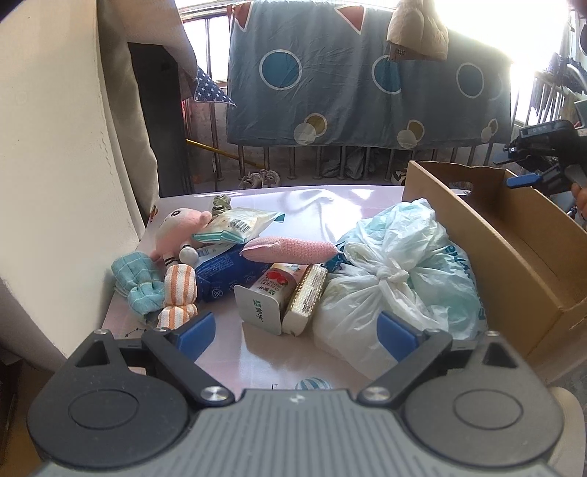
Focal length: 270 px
Q1. Would you say the box at (514, 235) lies more than 0.7 m from where the camera is? Reply YES or NO.
A1. NO

Q2. What's the camera's distance to the wrapped bar at (306, 297) (meters)?
A2. 0.297 m

Q3. From where the camera stands, is the milk carton at (268, 294) or the pink plush doll at (176, 231) closer?
A3. the milk carton

Q4. What distance is the orange striped cloth at (178, 294) from the camera at (meters)?
A4. 0.302 m

Q5. Checking: how far is the blue quilt at (367, 73) from my camera right now (meters)?
A5. 1.168 m

Q6. Which is nearest the camera out of the blue checked cloth at (138, 284) and the pale table at (316, 206)?
A6. the blue checked cloth

Q7. How much more depth does point (379, 107) have than point (301, 270) (meters)?
A7. 0.941 m

Q8. depth of point (137, 218)
(Unit: meters)
A8. 0.476 m

